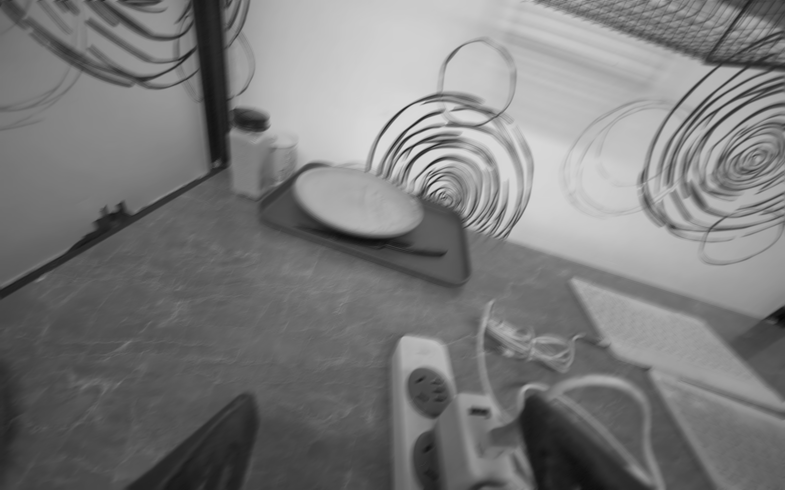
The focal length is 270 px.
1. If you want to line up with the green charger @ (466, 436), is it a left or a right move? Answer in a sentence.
To grasp the green charger @ (466, 436), the jaws have to slide right.
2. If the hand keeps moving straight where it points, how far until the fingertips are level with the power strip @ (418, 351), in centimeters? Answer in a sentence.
The along-axis distance from the fingertips to the power strip @ (418, 351) works out to 11.2 cm.
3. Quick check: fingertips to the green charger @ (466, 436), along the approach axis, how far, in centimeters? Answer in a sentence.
Along the tool axis, the green charger @ (466, 436) sits beyond the tool tip by 2.5 cm.
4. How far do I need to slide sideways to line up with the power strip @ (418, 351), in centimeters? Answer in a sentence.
For the fingers to line up with the power strip @ (418, 351), the hand should shift 2.5 cm right.
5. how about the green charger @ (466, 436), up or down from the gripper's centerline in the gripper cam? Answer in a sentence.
Aiming the end effector at the green charger @ (466, 436) requires, in the camera image, a move down.
